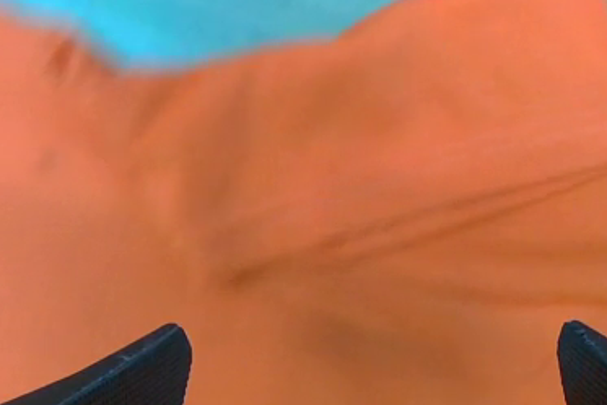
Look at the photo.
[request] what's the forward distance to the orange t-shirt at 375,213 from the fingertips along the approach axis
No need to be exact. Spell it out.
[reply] seven centimetres
